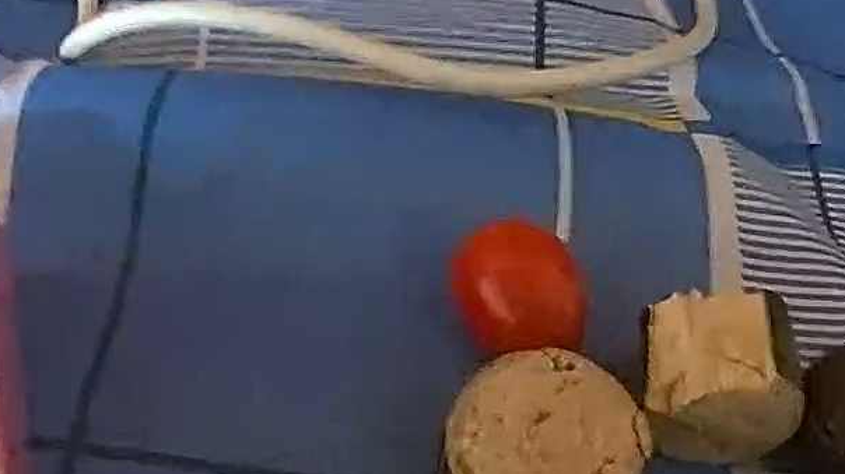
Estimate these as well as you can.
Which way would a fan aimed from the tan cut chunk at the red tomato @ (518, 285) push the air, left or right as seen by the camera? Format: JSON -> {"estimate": "left"}
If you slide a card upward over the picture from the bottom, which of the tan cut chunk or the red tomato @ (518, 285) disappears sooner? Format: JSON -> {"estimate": "the tan cut chunk"}
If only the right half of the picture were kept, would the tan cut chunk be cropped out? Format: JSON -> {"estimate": "no"}
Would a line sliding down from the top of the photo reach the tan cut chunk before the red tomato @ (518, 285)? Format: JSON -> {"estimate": "no"}
